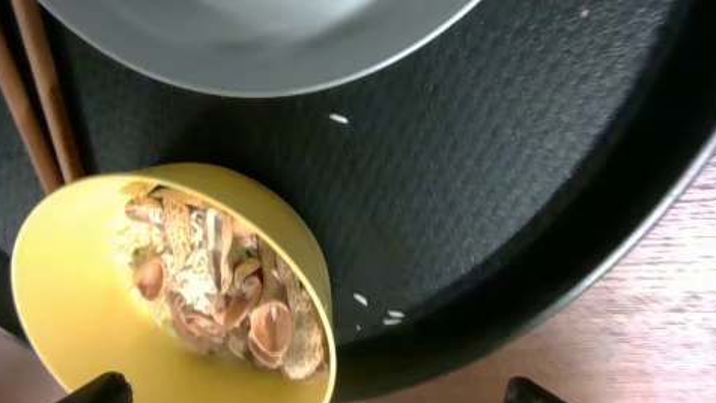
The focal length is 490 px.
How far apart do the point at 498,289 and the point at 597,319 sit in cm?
4.2

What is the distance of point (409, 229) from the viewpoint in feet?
0.602

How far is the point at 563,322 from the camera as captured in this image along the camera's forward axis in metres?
0.195

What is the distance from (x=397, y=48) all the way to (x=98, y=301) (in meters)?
0.155

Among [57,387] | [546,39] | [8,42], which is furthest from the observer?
[57,387]

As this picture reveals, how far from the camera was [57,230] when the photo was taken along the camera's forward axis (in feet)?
0.535

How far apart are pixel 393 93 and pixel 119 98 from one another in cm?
10.2

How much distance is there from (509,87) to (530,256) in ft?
0.196

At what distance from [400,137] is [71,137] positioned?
0.427ft

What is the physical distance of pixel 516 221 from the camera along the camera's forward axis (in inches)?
6.94

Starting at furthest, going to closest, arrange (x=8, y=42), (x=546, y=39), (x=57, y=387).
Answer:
(x=57, y=387) → (x=8, y=42) → (x=546, y=39)

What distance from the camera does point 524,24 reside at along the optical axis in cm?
15.0

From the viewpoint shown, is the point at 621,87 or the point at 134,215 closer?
the point at 621,87

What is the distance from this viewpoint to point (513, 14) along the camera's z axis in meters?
0.149

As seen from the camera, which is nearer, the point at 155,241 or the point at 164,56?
the point at 164,56

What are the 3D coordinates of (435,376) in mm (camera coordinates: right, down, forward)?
(29, 66, 185)

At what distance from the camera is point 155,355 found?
0.206m

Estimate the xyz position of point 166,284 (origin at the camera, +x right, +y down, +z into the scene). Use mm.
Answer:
(-81, 35, 197)

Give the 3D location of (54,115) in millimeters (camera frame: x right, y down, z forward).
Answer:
(-117, -34, 180)

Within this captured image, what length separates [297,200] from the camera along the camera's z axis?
18.6 cm

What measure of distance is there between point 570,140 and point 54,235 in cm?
17.7

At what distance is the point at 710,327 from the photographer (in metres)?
0.186

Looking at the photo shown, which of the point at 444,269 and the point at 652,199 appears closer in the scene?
the point at 652,199
